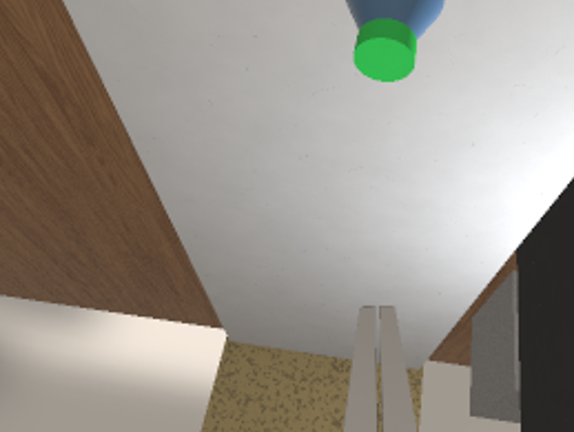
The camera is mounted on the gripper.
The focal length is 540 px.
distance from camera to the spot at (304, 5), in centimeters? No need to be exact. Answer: 42 cm
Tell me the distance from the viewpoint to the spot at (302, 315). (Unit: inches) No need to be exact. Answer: 47 in
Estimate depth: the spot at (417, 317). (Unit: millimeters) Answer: 1076 mm
